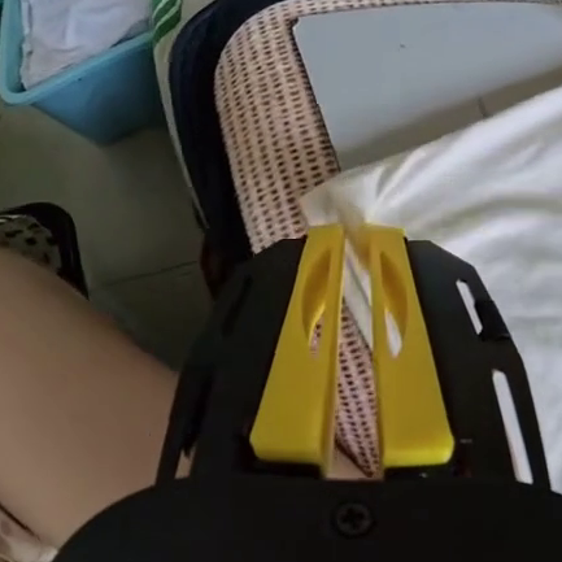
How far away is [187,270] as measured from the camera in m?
1.543

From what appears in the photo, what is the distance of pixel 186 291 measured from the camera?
1534 millimetres

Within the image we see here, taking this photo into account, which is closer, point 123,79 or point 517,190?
point 517,190

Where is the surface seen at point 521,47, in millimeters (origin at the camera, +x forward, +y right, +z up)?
(427, 370, 373)

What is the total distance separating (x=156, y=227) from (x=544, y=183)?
148.4 cm

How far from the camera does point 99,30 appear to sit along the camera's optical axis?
1.029 meters

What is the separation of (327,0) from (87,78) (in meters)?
1.023

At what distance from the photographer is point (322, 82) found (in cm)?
44.7

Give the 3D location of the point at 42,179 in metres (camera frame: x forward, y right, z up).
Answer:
(1.643, -1.223, 0.467)

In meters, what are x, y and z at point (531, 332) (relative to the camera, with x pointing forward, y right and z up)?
(0.404, 0.320, -0.075)

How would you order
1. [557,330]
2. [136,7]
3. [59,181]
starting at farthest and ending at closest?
1. [59,181]
2. [136,7]
3. [557,330]

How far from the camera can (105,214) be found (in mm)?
1602

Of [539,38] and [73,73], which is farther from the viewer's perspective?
[73,73]

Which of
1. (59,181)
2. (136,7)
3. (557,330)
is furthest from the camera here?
(59,181)

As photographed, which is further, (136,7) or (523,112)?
(136,7)

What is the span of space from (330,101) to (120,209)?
4.596 feet

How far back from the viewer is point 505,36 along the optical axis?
1.416 ft

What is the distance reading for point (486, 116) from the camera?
423 mm

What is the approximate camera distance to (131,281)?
1.571 meters

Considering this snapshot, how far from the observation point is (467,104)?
1.402ft

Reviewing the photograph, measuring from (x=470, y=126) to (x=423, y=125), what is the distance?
0.215 feet

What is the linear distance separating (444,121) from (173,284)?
4.357 feet

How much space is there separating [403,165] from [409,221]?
67 mm
